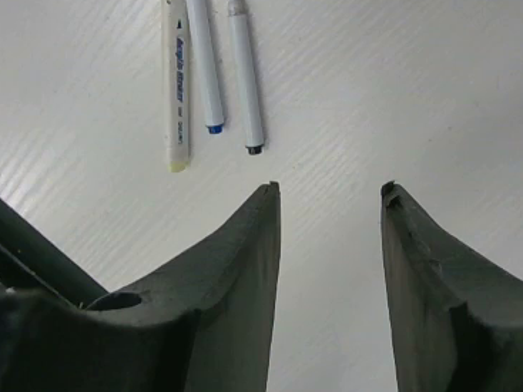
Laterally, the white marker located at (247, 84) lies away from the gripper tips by 4.3 centimeters left.
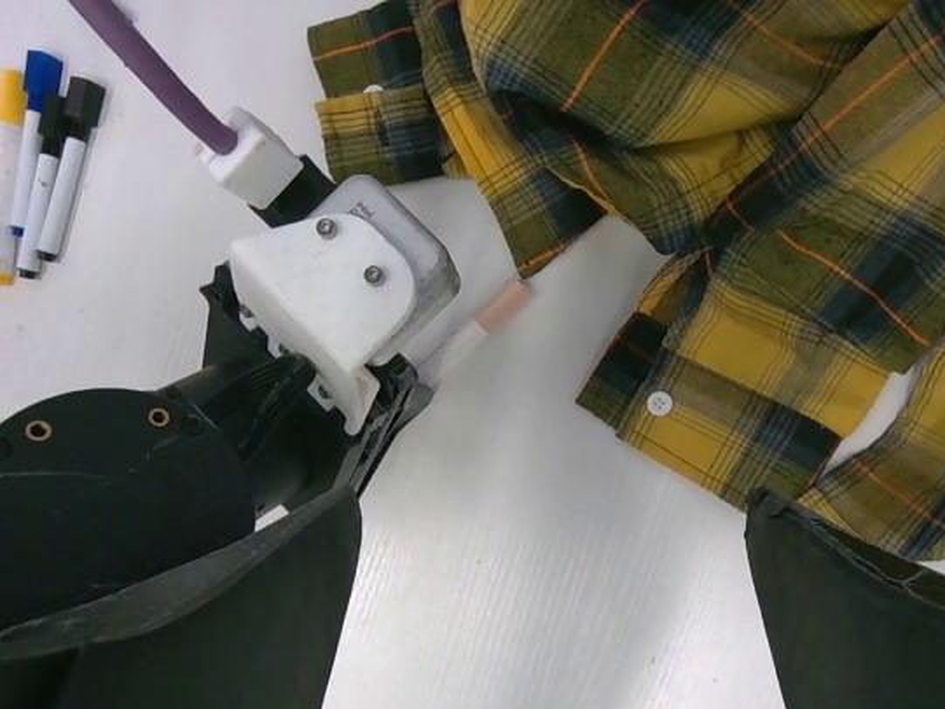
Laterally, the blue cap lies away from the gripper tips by 28.8 centimeters left.
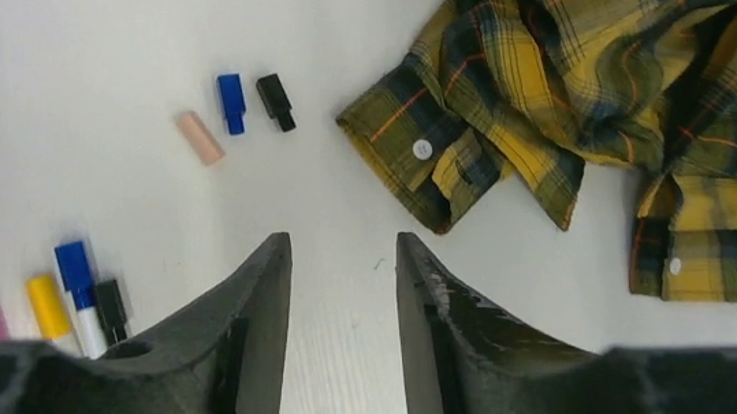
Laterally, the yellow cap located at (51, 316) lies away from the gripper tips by 13.9 centimeters left.
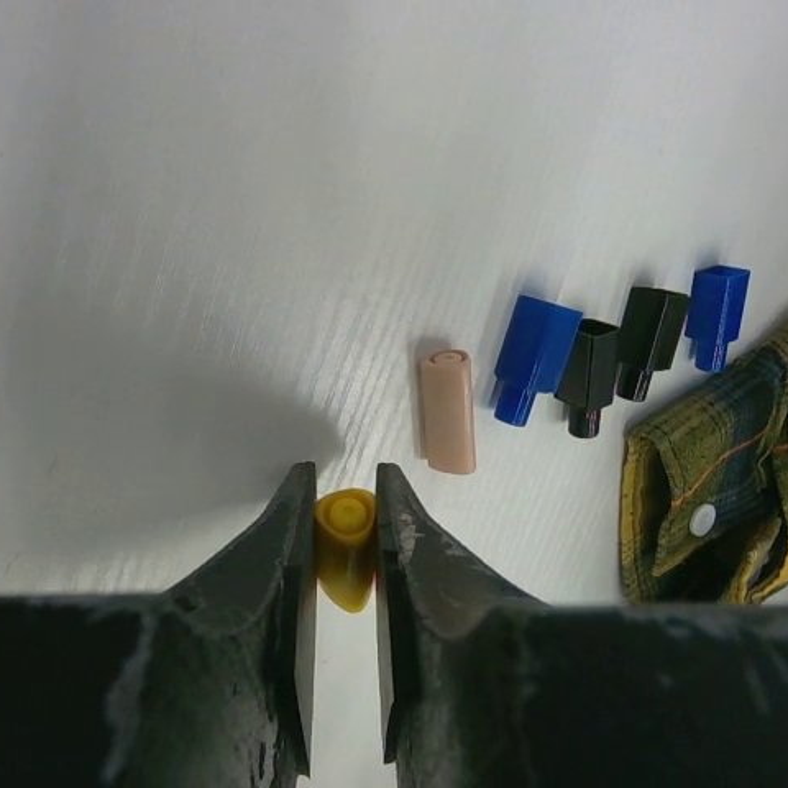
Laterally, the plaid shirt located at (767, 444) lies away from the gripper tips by 15.4 centimeters right.
